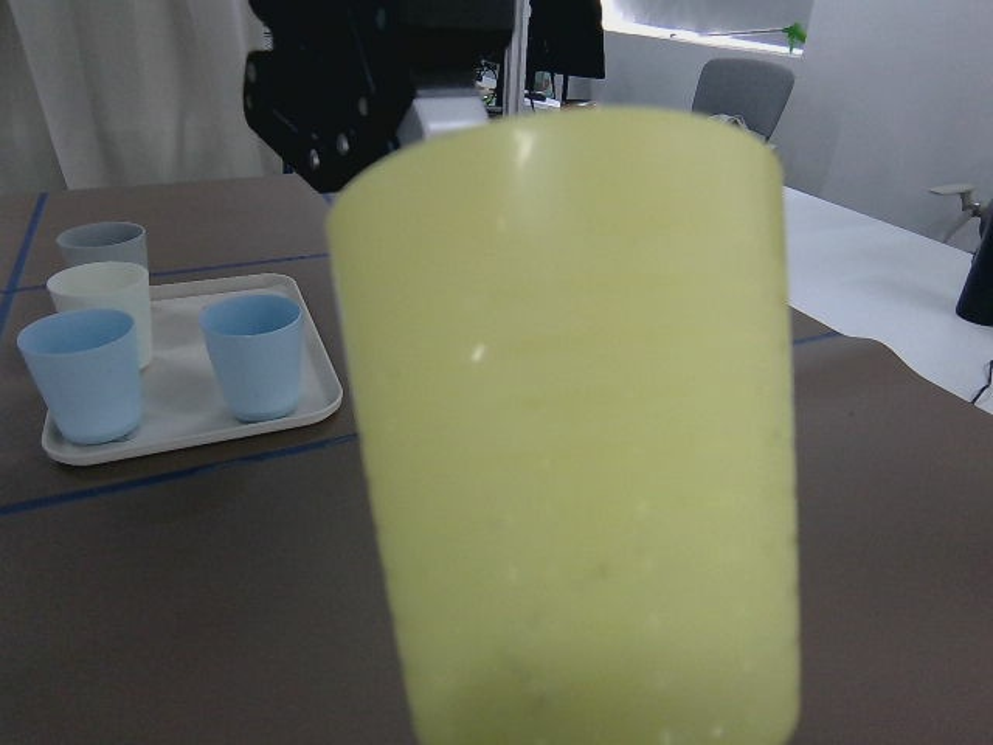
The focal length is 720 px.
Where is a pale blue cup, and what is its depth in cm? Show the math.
Pixel: (78, 387)
Opposite edges: (72, 310), (91, 443)
Apparent span = sqrt((91 - 72)^2 + (443 - 310)^2) = 134 px
Physical span: about 10.2 cm
Distance from the camera = focal length * physical span / apparent span = 720 * 10.2 / 134 = 54.8 cm
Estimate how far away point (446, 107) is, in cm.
24.6
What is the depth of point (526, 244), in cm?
13.4
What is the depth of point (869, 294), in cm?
112.1
